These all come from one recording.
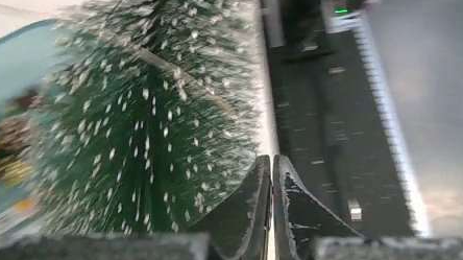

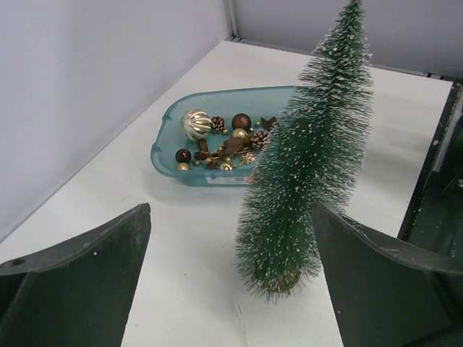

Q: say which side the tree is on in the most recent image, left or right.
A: right
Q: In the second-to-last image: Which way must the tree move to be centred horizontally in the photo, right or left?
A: right
